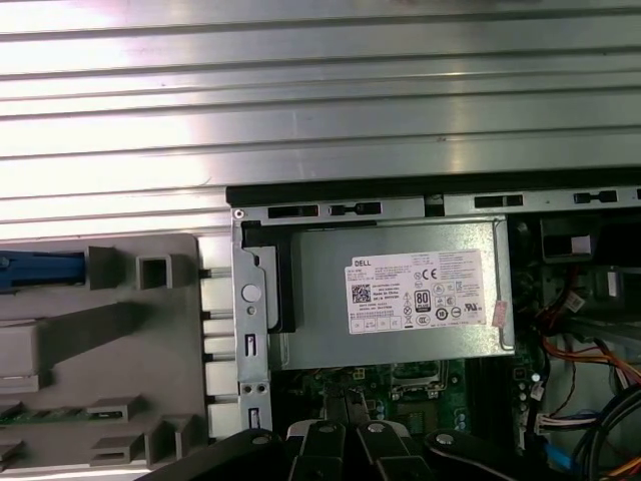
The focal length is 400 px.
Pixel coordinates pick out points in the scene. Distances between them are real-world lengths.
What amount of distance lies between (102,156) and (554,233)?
1.260 feet

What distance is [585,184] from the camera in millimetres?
214

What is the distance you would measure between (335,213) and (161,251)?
0.23m

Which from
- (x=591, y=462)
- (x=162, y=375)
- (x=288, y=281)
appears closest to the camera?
(x=288, y=281)

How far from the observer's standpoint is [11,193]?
0.38m

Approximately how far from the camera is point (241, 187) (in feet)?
0.69

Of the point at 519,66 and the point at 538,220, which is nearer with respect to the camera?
the point at 538,220

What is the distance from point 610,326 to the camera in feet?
1.02

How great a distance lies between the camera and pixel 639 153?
0.39 m

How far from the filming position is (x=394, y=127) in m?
0.38

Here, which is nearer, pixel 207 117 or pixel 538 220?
pixel 538 220

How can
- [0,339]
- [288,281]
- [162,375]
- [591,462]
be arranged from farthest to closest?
[162,375]
[591,462]
[0,339]
[288,281]

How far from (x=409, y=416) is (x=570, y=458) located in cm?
12.9

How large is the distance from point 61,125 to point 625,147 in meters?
0.55

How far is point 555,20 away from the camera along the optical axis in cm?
39.1

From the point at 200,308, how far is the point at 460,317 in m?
0.24

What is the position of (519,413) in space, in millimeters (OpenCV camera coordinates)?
(177, 150, 350)

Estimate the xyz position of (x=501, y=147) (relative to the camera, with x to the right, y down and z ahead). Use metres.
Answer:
(0.177, -0.095, 0.385)

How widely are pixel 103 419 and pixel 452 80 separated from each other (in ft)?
1.47

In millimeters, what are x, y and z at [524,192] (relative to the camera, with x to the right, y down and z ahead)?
(110, -28, 213)

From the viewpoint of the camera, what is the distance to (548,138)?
0.39 meters

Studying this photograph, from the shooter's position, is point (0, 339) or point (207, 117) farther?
point (207, 117)

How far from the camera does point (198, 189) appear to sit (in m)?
0.38
